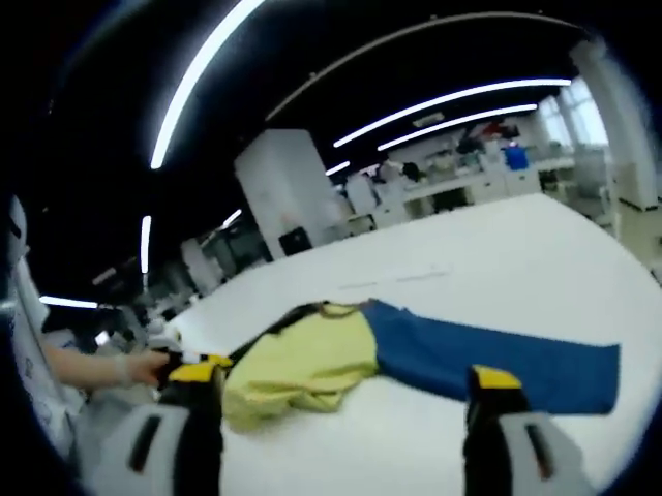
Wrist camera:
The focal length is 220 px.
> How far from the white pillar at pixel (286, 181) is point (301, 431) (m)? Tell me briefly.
Close to 3.01 m.
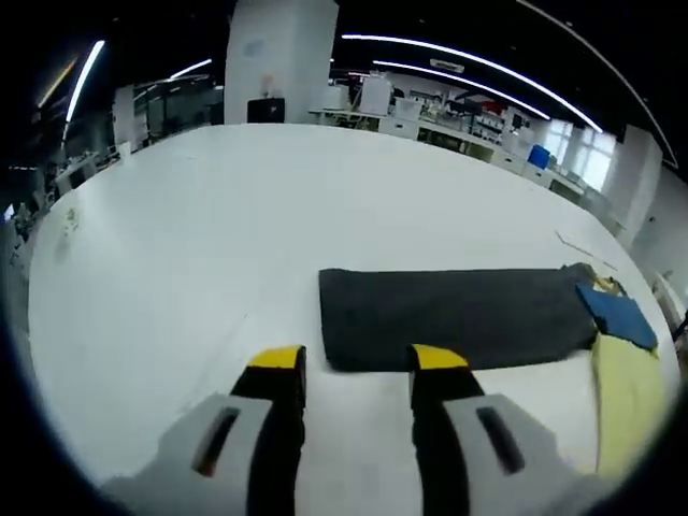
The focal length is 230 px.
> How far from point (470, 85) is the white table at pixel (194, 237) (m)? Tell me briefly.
Close to 6.78 m.
